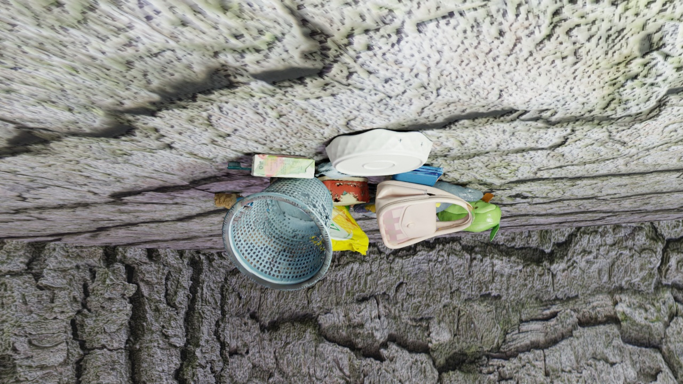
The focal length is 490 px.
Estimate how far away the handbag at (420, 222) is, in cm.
119.0
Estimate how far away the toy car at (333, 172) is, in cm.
107.4
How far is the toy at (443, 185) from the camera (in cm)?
130.7
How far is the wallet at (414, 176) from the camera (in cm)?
115.0
